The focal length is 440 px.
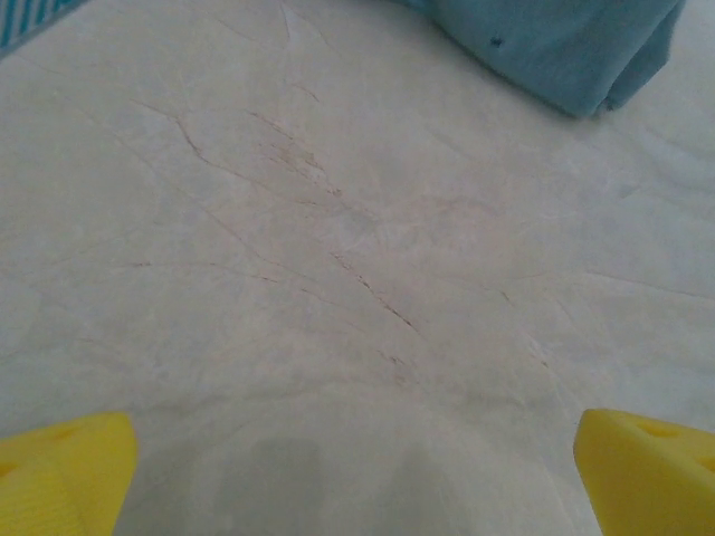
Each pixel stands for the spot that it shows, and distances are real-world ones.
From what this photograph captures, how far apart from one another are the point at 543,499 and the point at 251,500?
0.091 meters

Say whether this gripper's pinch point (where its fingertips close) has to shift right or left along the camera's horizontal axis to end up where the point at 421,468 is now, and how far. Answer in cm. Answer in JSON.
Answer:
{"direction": "right", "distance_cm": 2.1}

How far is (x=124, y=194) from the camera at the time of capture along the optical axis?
0.525ft

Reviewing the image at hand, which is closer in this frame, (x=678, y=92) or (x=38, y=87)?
(x=38, y=87)

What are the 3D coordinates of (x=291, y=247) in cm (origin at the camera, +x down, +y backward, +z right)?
(-0.8, -16.1, -2.2)

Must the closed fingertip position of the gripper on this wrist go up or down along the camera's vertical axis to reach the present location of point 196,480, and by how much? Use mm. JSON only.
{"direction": "down", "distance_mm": 26}

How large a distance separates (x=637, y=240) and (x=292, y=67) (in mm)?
172

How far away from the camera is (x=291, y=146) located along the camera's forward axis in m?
0.181

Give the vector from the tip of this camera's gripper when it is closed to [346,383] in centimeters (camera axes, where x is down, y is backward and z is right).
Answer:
(0.2, -5.1, -0.2)

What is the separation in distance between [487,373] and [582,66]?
14.1 cm

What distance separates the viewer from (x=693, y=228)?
198mm

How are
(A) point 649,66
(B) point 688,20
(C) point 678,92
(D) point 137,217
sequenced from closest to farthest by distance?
1. (D) point 137,217
2. (A) point 649,66
3. (C) point 678,92
4. (B) point 688,20

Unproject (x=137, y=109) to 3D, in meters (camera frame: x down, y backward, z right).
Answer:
(-0.065, -0.177, -0.087)

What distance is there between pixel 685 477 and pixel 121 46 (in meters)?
0.234

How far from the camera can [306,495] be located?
128 millimetres

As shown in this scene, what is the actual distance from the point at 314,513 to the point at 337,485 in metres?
0.010

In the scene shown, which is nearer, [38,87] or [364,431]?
[364,431]

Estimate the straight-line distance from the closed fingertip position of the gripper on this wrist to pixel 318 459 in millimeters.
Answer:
47

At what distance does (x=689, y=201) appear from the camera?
205mm

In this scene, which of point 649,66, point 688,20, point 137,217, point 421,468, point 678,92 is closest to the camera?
point 421,468

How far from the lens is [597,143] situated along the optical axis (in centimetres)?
21.1

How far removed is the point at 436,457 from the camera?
13.8 centimetres

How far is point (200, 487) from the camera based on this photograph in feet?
0.409

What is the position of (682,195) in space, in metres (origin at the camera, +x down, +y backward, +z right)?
(-0.035, -0.205, 0.157)

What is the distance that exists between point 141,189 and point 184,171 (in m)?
0.017

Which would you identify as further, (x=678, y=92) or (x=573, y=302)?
(x=678, y=92)

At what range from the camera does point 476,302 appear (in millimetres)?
164
